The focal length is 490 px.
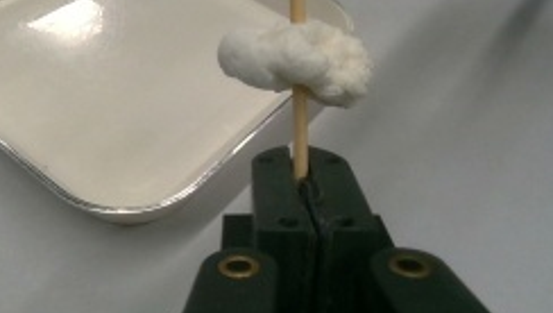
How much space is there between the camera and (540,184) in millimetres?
203

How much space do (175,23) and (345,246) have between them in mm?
176

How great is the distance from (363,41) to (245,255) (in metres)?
0.19

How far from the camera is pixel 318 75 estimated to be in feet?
0.31

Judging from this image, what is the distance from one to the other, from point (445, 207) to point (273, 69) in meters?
0.12

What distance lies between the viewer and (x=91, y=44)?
0.21m

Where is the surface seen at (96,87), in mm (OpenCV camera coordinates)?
(-73, -28, 194)

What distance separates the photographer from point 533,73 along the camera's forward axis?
0.816ft

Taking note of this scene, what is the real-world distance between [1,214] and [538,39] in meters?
0.27

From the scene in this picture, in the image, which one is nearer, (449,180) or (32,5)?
(449,180)

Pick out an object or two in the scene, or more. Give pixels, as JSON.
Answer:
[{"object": "thin wooden skewer", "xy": [300, 130]}]

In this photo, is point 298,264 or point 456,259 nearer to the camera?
point 298,264

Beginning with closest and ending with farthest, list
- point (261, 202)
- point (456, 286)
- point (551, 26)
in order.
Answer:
point (456, 286) → point (261, 202) → point (551, 26)

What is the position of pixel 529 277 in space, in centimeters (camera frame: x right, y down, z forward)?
(8.7, 4.2, 17.4)

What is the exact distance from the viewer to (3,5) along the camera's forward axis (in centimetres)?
21.6

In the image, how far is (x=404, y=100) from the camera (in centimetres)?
22.2

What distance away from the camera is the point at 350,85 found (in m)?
0.10

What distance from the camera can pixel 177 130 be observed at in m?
0.19
